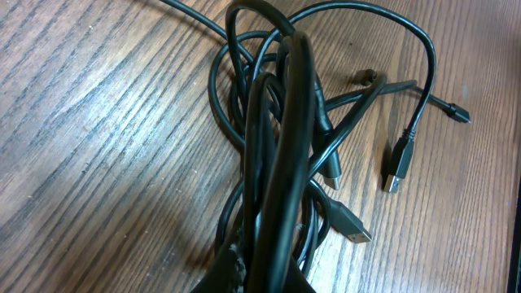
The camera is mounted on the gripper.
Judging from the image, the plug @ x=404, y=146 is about 5 centimeters long.
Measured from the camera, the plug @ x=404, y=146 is 20 centimeters away.
